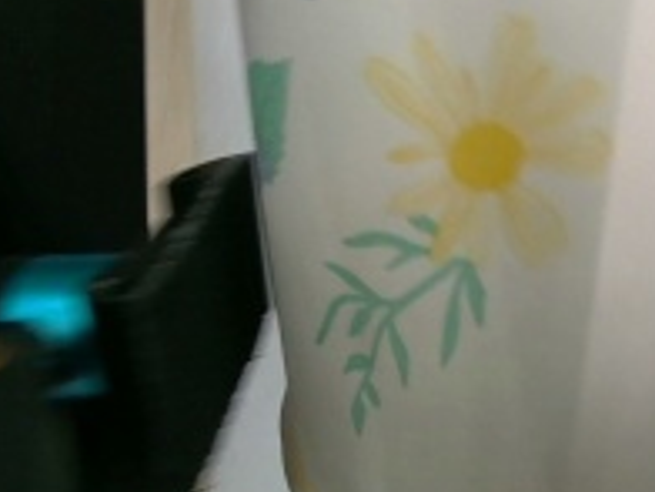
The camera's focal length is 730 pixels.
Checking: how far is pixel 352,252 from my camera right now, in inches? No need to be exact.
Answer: 3
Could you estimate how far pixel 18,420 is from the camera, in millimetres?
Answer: 66
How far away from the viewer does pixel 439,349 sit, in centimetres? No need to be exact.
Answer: 8
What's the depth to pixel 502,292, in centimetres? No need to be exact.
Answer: 8
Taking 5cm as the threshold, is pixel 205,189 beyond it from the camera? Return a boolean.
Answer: True
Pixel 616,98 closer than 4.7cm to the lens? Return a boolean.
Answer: False
